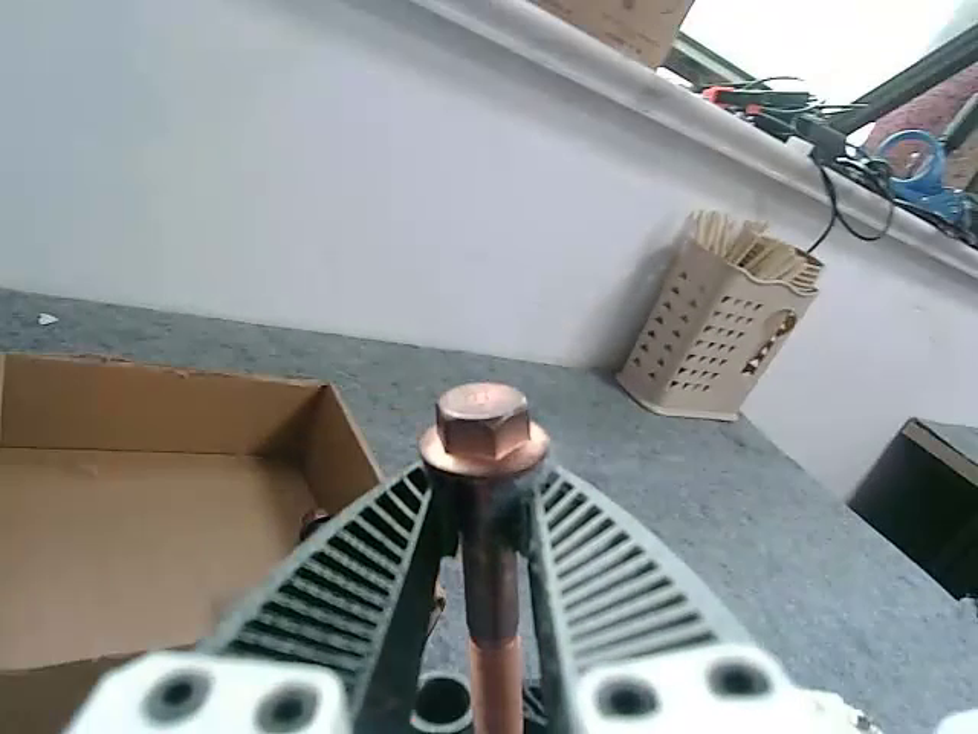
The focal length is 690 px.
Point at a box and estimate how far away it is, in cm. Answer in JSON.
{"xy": [161, 485], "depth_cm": 33.2}
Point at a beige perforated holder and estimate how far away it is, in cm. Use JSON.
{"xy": [718, 324], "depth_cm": 63.5}
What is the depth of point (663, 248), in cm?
64.4
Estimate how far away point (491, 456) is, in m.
0.101
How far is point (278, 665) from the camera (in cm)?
8.0
